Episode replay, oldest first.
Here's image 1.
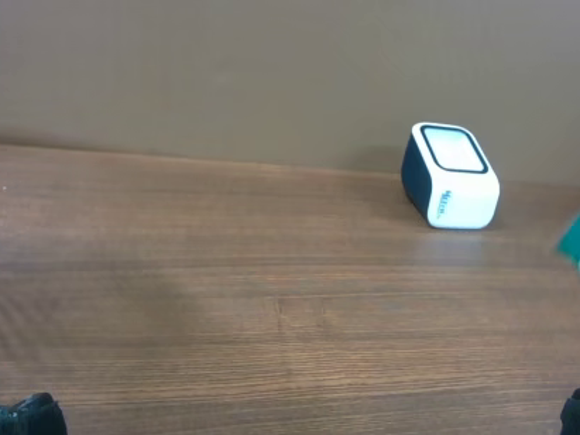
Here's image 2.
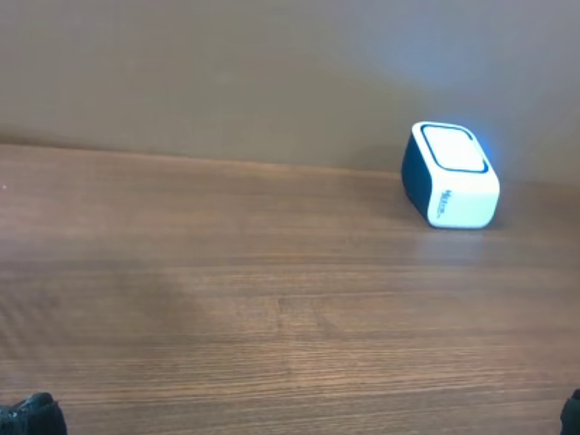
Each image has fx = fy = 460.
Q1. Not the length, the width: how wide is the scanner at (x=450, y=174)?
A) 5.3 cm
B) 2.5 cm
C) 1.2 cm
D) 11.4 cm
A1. D

